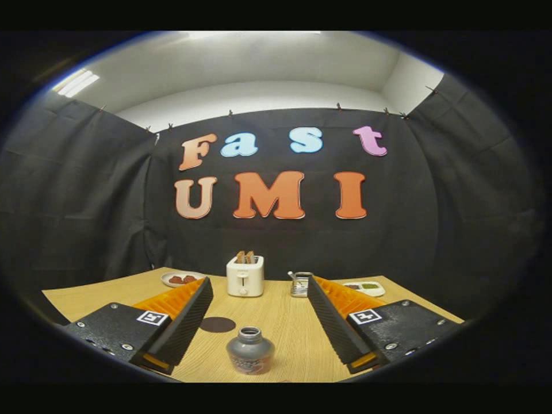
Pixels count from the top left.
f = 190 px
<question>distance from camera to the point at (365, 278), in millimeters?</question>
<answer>816 millimeters</answer>
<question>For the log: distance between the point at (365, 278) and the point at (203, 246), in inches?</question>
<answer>35.1 inches</answer>
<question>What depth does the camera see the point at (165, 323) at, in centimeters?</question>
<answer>6.2 centimeters</answer>
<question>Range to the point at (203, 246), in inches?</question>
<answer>38.0 inches</answer>
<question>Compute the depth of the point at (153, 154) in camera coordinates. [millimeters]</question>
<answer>1083 millimeters</answer>
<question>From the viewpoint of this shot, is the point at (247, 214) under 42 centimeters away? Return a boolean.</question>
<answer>False</answer>
